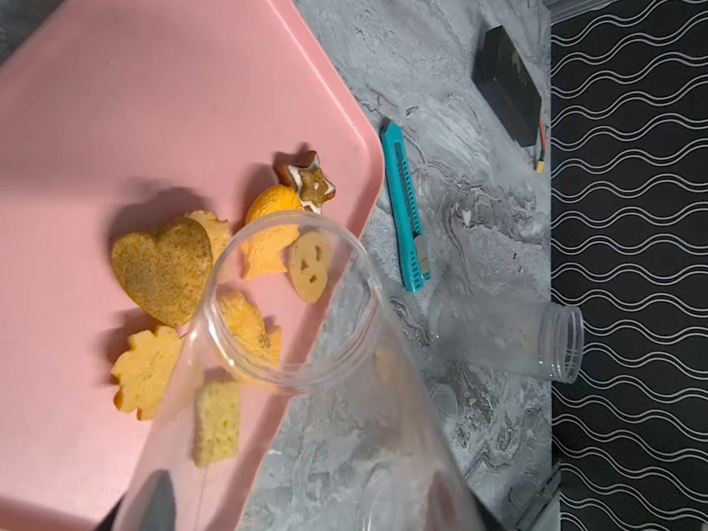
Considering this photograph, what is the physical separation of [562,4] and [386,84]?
0.53 meters

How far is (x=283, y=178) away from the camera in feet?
0.88

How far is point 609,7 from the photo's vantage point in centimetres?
70.5

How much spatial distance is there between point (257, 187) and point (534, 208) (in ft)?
1.68

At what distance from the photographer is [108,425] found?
189 mm

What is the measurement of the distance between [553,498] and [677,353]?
0.956 ft

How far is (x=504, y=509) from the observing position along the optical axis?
0.58 m

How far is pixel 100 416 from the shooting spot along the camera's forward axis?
0.609 ft

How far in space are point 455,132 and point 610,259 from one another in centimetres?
40.6

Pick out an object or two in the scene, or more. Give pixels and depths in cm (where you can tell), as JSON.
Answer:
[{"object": "yellow rectangle", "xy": [217, 424]}, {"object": "brown heart", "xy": [164, 278], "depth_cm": 19.2}, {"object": "orange flower", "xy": [150, 373], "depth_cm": 19.4}, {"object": "iced brown star", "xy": [309, 180], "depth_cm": 27.1}]

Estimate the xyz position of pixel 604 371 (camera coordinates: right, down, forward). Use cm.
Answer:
(39.8, 16.1, 71.9)

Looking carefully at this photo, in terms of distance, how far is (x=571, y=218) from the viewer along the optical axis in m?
0.75

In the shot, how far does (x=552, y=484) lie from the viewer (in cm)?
72.7

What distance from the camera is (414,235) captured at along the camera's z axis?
1.284 ft

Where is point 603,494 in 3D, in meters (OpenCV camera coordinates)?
(0.398, 0.350, 0.720)

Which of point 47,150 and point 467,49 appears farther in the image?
point 467,49

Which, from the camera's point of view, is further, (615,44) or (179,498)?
(615,44)

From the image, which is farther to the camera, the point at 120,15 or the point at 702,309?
the point at 702,309
